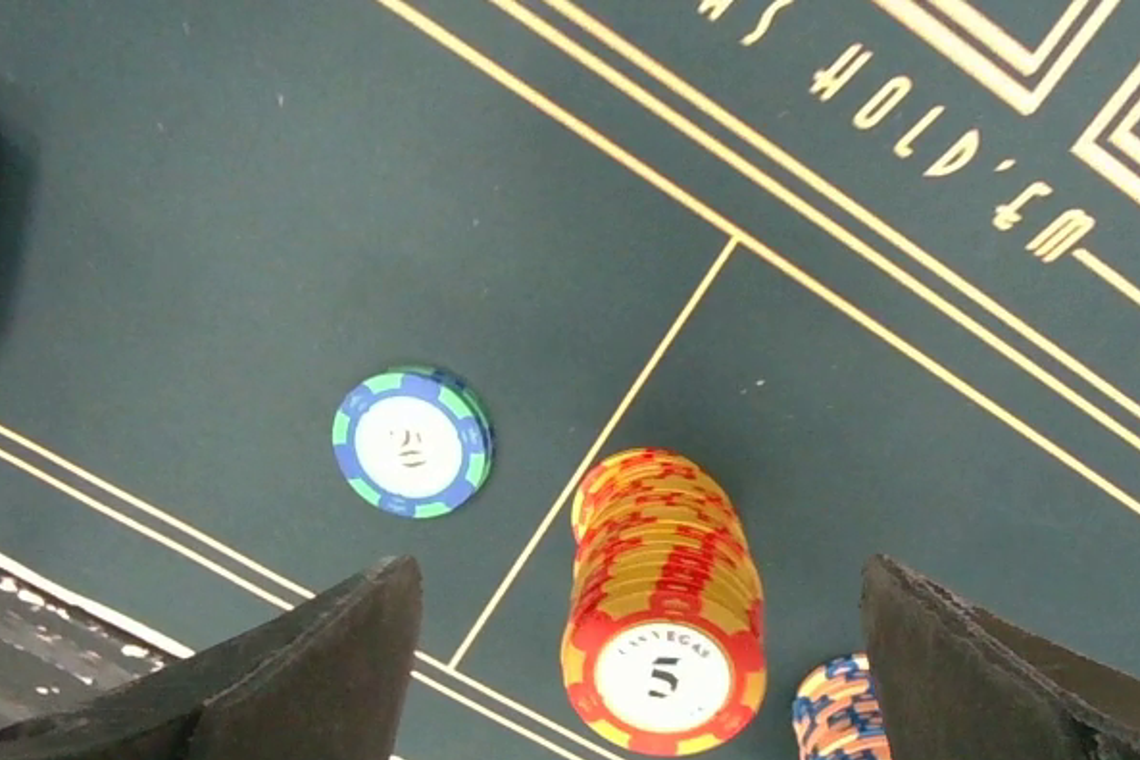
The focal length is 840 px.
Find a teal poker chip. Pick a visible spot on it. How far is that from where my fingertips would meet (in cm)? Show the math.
Where the fingertips would meet: at (633, 621), depth ≈ 14.8 cm
Teal poker chip: at (410, 418), depth ≈ 21.0 cm
Ahead = object depth - fingertip depth = 21.0 - 14.8 = 6.2 cm
Right of the fingertips ≈ -5.7 cm
Down from the fingertips ≈ -4.0 cm
Straight-line distance = √(ahead² + right² + down²) = √(6.2² + (-5.7)² + (-4.0)²) = 9.3 cm
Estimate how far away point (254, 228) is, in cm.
20.0
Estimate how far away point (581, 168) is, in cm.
19.1
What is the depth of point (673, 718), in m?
0.168
